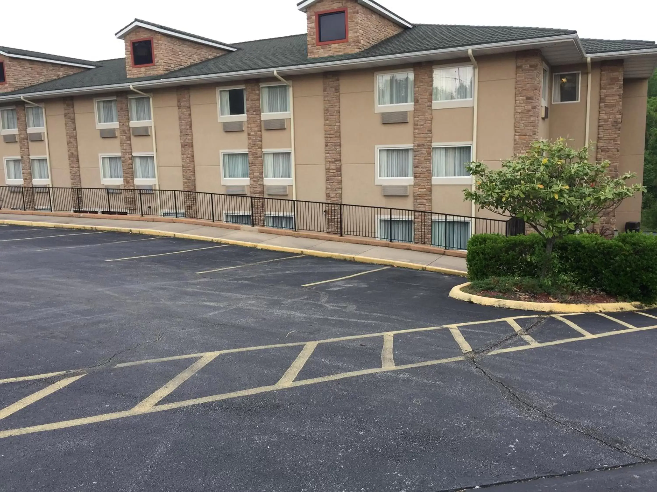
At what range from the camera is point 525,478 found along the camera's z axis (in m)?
4.64

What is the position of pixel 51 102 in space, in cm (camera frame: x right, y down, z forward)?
(-1370, -711, 2698)

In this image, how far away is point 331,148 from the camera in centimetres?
2111

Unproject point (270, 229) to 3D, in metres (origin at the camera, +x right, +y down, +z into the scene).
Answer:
(-2.19, -0.63, 20.48)

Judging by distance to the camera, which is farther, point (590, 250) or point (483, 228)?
point (483, 228)

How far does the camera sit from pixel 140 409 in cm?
593

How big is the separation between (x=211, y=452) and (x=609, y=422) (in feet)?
13.2

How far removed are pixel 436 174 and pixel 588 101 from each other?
19.7ft

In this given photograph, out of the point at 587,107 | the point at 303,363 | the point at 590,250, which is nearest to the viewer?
the point at 303,363

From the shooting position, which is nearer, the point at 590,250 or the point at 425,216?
the point at 590,250

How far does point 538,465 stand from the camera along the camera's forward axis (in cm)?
482

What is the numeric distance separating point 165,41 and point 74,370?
830 inches

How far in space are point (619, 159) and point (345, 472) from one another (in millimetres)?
21108

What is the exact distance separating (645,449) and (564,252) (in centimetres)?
734

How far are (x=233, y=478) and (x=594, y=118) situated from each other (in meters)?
19.4

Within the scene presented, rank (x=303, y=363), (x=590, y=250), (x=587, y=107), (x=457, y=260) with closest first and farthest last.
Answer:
1. (x=303, y=363)
2. (x=590, y=250)
3. (x=457, y=260)
4. (x=587, y=107)

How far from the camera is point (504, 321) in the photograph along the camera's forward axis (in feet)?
31.7

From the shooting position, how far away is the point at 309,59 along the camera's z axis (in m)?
21.0

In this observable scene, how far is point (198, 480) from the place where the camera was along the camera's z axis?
4.62 m

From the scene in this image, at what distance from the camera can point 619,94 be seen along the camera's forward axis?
752 inches

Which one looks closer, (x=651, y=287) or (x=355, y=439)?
(x=355, y=439)

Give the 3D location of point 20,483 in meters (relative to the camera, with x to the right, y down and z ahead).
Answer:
(-2.58, 1.99, 4.57)

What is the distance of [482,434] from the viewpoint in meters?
5.37
